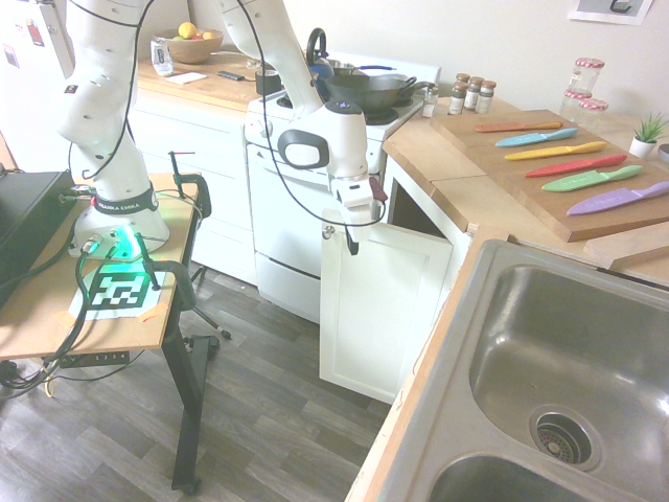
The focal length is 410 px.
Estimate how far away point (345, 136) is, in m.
0.764
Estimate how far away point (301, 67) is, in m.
0.809
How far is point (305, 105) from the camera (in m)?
0.858
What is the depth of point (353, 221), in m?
0.812
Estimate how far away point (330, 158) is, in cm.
79.3
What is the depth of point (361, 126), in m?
0.766
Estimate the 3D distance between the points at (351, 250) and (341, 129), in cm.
30.4
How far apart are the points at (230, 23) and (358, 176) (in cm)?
34.4
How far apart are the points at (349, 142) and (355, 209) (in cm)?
12.8
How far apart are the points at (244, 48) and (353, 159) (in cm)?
27.3
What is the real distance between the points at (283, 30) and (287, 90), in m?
0.157
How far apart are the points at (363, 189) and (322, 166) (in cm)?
9.2
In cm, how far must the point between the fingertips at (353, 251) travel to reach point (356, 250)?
1.5
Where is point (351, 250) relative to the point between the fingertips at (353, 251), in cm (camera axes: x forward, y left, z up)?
-1.7, 0.6, 0.2
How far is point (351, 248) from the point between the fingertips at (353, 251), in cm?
2.4
